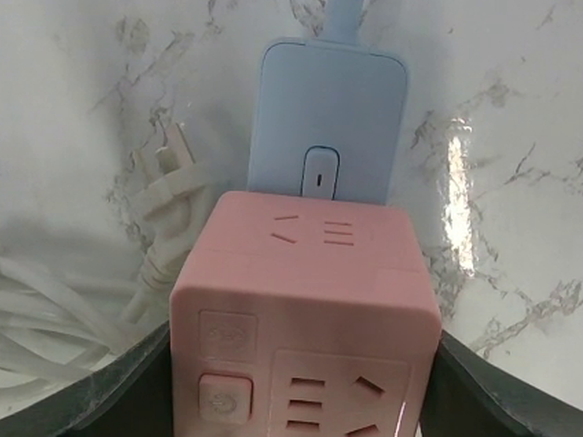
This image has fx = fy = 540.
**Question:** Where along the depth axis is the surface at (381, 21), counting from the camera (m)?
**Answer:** Approx. 0.191 m.

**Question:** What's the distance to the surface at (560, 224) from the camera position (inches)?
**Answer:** Approx. 7.8 in.

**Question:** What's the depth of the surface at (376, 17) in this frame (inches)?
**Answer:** Approx. 7.5 in.

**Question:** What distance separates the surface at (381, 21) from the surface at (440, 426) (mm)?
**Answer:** Approx. 139 mm.

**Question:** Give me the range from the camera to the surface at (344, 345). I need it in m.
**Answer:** Approx. 0.114 m.

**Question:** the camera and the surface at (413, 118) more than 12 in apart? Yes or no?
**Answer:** No.

